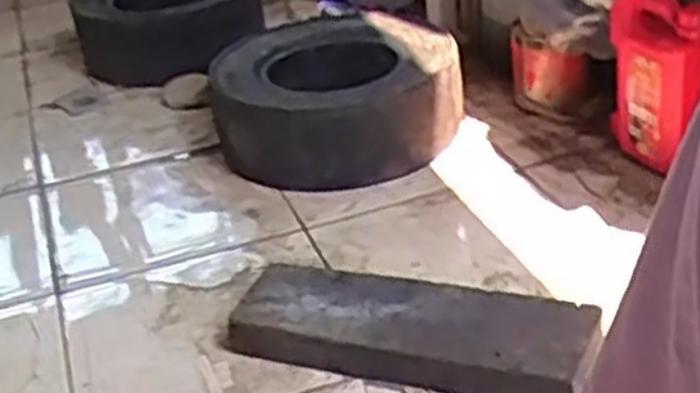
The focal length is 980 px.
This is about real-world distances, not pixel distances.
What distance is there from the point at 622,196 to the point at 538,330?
0.424 m

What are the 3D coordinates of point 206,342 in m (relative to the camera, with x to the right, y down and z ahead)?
(-0.199, 0.203, 1.365)

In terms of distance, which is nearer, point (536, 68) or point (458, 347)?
point (458, 347)

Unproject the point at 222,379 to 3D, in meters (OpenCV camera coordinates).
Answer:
(-0.170, 0.244, 1.308)

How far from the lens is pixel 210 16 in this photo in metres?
1.959

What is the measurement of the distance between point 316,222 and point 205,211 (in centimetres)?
18.7

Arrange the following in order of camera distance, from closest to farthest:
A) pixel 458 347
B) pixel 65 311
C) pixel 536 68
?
pixel 458 347, pixel 65 311, pixel 536 68

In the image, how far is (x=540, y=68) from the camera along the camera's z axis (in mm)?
1841

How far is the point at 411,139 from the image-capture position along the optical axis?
66.06 inches

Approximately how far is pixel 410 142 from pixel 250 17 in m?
0.598

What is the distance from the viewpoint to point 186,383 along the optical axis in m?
1.301

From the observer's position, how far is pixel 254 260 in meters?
1.559

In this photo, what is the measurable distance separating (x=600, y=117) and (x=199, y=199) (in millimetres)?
721

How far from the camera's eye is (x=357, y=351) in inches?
49.73

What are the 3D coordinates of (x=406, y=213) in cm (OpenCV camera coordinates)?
(9.5, 2.8, 163.9)

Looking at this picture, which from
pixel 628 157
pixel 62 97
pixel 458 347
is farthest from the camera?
pixel 62 97

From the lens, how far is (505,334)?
1.257 meters

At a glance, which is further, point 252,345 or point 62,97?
point 62,97

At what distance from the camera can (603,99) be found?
1.735 m

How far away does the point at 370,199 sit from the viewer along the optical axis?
167.6cm

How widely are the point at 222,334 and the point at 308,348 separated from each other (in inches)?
6.45

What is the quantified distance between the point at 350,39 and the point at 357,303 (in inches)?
27.22

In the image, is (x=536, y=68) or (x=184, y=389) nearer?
(x=184, y=389)
